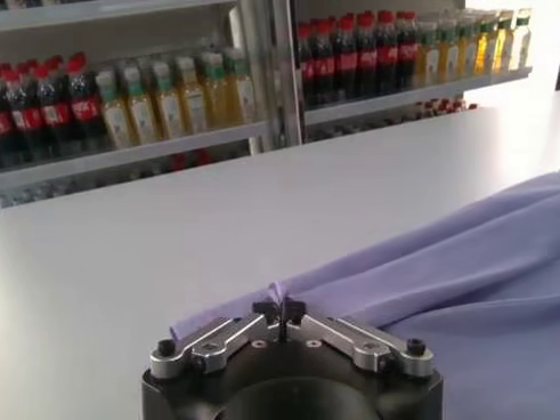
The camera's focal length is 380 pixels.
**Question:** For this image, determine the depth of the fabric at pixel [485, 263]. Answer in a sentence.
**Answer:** Looking through the camera, the fabric at pixel [485, 263] is about 289 mm away.

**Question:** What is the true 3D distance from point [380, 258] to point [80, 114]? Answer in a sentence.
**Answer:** distance from point [380, 258] to point [80, 114] is roughly 933 mm

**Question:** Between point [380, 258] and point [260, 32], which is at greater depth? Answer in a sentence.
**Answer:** Of point [380, 258] and point [260, 32], the one sitting further away is point [260, 32].

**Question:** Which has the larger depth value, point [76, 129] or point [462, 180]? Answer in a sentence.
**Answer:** Of the pair point [76, 129] and point [462, 180], the one farther out is point [76, 129].

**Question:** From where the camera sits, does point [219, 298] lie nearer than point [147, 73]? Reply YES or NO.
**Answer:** YES

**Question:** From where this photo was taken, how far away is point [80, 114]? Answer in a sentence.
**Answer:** Point [80, 114] lies at roughly 953 mm from the camera.

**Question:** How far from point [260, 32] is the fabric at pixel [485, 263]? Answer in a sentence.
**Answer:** The estimated distance from point [260, 32] to the fabric at pixel [485, 263] is 939 mm.

